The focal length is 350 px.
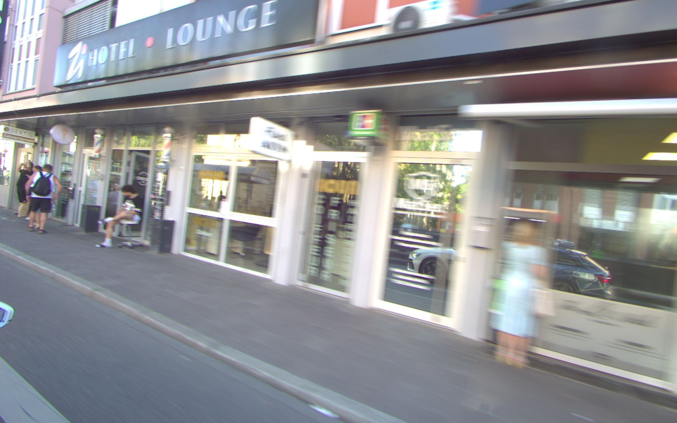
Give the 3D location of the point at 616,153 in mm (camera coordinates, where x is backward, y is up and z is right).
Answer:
(-6119, 1140, 4866)

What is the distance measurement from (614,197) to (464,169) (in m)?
1.70

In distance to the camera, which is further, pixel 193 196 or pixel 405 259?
pixel 405 259

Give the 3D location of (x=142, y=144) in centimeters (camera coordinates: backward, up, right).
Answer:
(-907, 192, -514)

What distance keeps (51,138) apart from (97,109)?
19.6 ft

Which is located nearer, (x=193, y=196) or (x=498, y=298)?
(x=498, y=298)

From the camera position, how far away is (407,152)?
525cm

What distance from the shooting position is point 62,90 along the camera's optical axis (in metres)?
9.45

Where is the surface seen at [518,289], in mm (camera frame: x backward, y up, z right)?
(-3918, -743, 2006)

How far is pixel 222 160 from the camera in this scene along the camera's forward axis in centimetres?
872

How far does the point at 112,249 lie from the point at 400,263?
29.0 ft

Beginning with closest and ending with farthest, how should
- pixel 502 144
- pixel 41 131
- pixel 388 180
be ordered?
pixel 502 144 < pixel 388 180 < pixel 41 131

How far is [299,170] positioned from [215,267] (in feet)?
9.04

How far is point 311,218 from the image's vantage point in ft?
21.9

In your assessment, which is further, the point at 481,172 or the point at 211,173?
the point at 211,173

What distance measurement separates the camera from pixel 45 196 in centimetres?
885

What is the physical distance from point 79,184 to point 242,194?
18.1ft

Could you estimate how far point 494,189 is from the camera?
180 inches

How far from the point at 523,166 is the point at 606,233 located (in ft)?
3.87

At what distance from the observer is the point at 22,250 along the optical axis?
7032mm

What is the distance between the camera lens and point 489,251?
4577mm

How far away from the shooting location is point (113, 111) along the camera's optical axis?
7925mm

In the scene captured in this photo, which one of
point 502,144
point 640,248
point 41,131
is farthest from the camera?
point 41,131
